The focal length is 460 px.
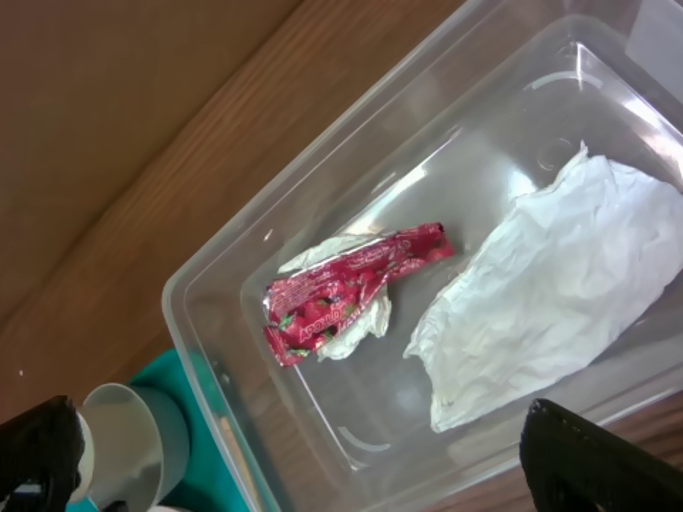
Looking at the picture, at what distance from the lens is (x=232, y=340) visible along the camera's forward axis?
40.6cm

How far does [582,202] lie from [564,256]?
0.033 meters

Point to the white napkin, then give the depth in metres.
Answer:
[559, 285], 0.280 metres

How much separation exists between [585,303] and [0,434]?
0.914ft

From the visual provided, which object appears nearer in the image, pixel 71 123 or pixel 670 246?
pixel 670 246

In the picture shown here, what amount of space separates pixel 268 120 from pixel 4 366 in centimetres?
49.4

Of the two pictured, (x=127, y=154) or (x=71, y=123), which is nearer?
(x=71, y=123)

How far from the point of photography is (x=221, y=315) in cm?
41.2

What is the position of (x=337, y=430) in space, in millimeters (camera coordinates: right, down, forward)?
(-3, 133, 353)

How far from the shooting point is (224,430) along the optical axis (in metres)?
0.395

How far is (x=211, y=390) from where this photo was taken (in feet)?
1.302

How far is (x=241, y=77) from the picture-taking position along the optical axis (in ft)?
1.375

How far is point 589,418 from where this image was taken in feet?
0.902

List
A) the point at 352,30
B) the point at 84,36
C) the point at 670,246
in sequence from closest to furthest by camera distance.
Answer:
the point at 670,246, the point at 84,36, the point at 352,30

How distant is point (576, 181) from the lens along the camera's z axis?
286mm

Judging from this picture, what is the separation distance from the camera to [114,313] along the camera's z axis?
1.569ft

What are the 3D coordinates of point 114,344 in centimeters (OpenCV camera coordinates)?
(-24.4, 9.6, 47.5)

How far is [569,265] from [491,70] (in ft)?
0.446

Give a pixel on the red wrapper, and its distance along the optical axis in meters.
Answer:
[353, 285], 0.311 meters
